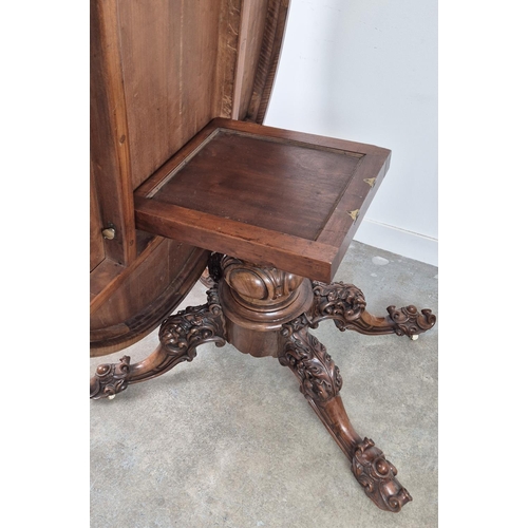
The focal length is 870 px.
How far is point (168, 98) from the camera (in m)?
1.50
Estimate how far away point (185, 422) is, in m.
1.83
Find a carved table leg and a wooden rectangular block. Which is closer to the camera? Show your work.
Carved table leg: pixel (336, 416), depth ≈ 177.9 cm
Wooden rectangular block: pixel (264, 194), depth ≈ 149.0 cm
Compare the depths: 149.0 < 177.9
Answer: wooden rectangular block
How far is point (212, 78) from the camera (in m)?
1.63
